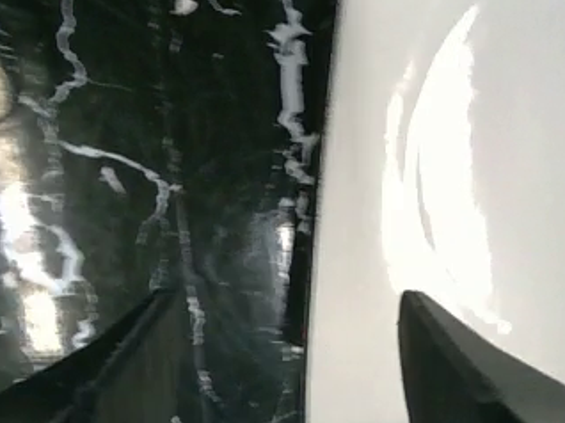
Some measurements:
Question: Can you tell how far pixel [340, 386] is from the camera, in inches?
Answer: around 9.4 inches

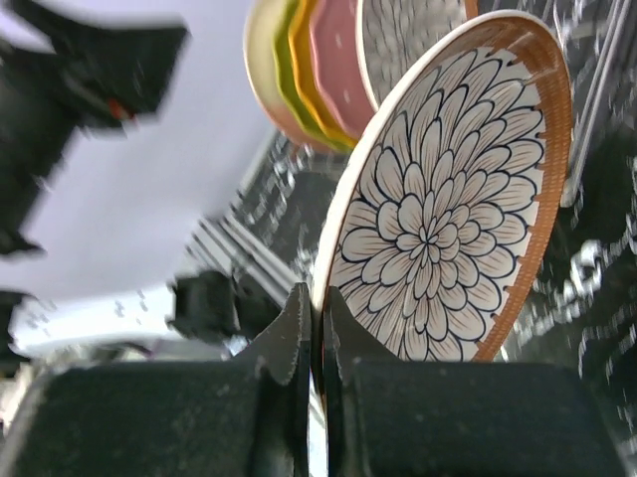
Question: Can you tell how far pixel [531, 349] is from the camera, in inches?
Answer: around 13.6 inches

